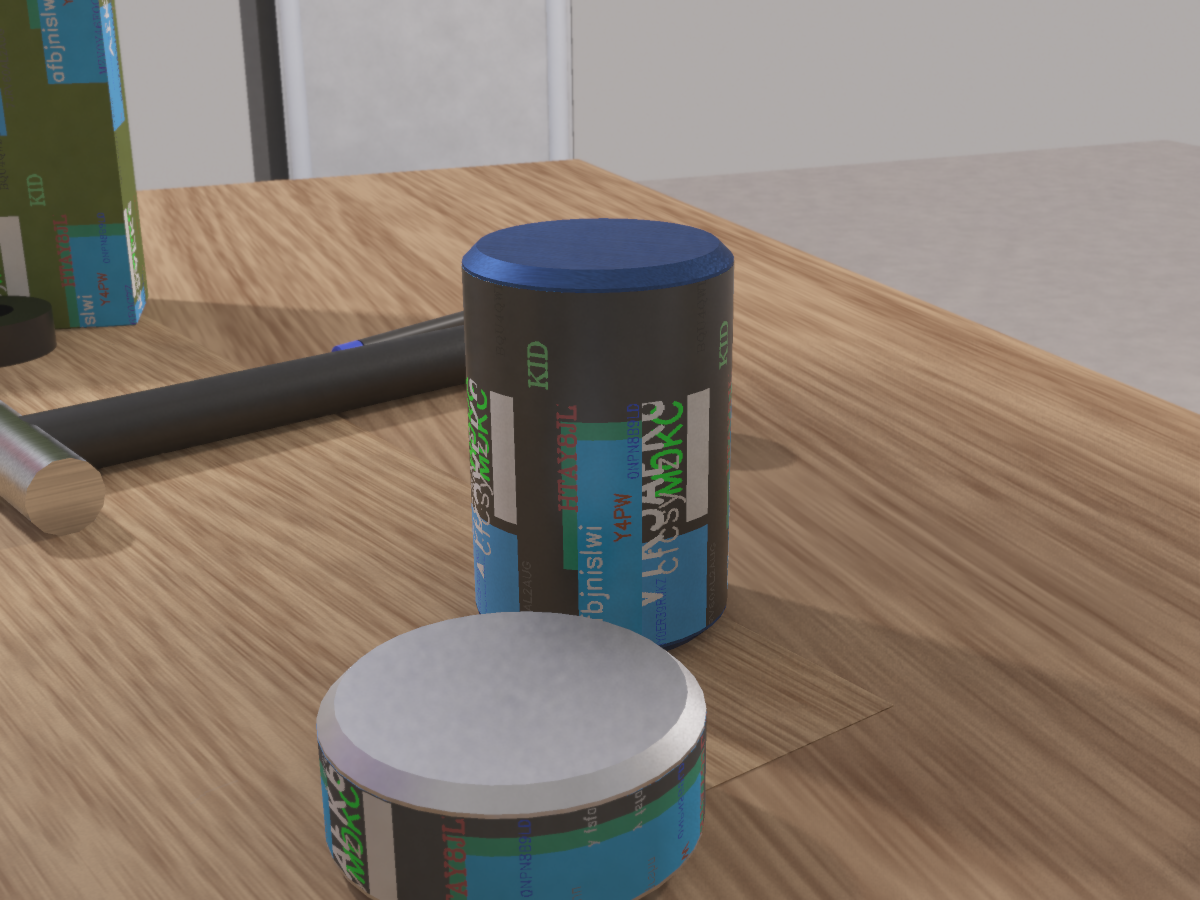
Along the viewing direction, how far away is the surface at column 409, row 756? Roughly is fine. 0.31 m
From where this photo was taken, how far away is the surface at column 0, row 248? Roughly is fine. 0.73 m
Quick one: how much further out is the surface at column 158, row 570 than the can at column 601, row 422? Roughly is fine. 0.09 m
